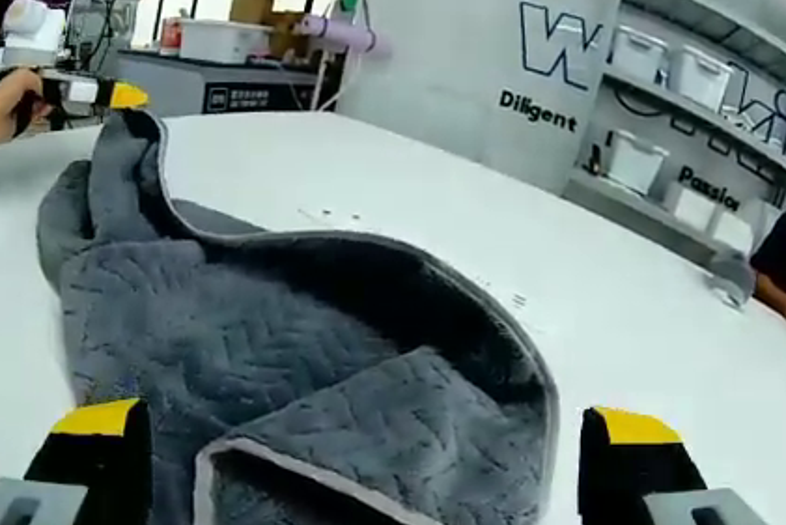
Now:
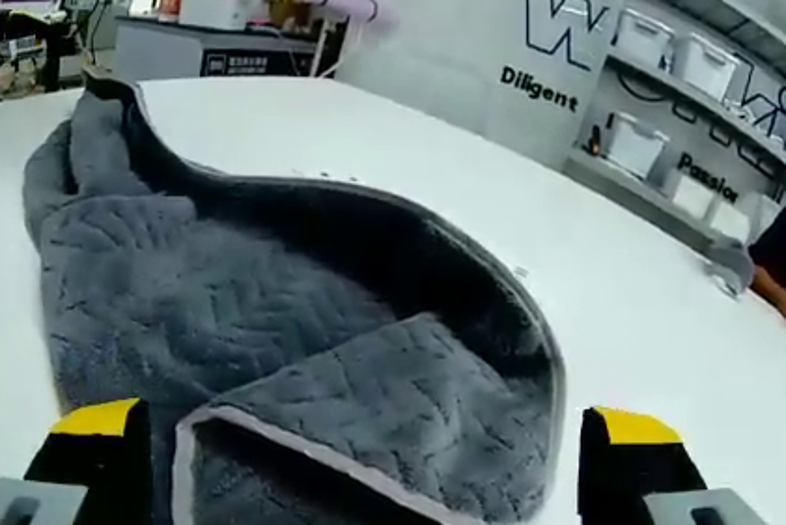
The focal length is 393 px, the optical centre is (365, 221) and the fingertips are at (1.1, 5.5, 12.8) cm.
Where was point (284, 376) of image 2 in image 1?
[294, 409]
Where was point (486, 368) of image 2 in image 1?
[482, 397]
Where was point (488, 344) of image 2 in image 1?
[483, 374]
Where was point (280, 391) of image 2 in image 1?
[291, 423]
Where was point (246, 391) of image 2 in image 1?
[259, 424]
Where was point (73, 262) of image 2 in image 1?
[95, 306]
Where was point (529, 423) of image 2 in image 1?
[523, 446]
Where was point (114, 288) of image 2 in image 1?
[133, 330]
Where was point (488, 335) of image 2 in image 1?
[483, 366]
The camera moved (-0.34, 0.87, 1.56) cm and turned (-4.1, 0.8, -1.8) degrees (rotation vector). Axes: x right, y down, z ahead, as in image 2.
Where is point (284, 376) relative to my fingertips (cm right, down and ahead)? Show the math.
Match in image 1: (294, 409)
Lens distortion: too large to triangulate
Depth by eye ≈ 16.0 cm
Right of the camera ≈ -3.5 cm
Down from the camera ≈ 6.8 cm
Offset = (right, down, depth) - fingertips = (-3.5, 6.8, 16.0) - (1.1, 5.5, 12.8) = (-4.6, 1.3, 3.2) cm
Is that point where the fingertips would close? no
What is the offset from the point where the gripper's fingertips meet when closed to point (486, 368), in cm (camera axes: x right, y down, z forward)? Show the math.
Match in image 1: (482, 397)
Lens distortion: too large to triangulate
Depth by eye ≈ 19.8 cm
Right of the camera ≈ 6.6 cm
Down from the camera ≈ 8.1 cm
Offset = (right, down, depth) - fingertips = (6.6, 8.1, 19.8) - (1.1, 5.5, 12.8) = (5.5, 2.6, 7.0) cm
Is that point where the fingertips would close? no
